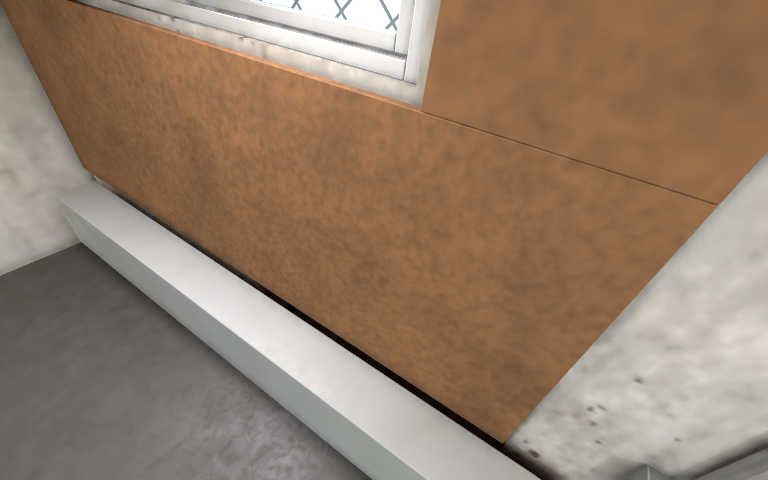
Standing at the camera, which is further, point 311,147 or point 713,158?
point 311,147

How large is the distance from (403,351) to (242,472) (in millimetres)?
469

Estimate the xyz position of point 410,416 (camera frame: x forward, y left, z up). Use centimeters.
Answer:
(67.5, -5.5, -36.4)

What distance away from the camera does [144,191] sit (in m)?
1.02

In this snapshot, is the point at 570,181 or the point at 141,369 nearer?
the point at 570,181

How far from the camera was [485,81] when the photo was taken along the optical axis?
35.0 cm

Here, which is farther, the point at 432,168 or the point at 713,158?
the point at 432,168

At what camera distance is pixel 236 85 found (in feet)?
1.84

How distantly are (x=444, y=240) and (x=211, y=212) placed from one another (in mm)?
647

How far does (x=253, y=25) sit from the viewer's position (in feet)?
1.70

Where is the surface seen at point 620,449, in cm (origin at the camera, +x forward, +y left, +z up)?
(52.4, -37.8, -33.5)

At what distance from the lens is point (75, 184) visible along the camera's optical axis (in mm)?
1230

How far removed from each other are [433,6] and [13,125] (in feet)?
4.59

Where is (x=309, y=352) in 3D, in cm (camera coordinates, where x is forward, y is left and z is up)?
(75.9, 17.3, -26.1)

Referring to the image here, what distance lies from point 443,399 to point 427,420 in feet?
0.17

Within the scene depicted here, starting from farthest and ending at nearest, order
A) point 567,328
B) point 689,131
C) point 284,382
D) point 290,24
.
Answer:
point 284,382 → point 290,24 → point 567,328 → point 689,131

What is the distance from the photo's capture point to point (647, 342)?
0.41 meters

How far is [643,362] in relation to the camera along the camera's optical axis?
1.413 feet

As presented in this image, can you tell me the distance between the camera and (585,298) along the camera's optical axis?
0.41 meters

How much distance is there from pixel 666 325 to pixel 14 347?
4.769 ft

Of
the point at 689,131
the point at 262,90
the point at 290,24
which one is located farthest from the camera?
the point at 262,90

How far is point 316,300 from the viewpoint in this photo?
0.77m

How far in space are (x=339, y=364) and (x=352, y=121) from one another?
0.53 meters
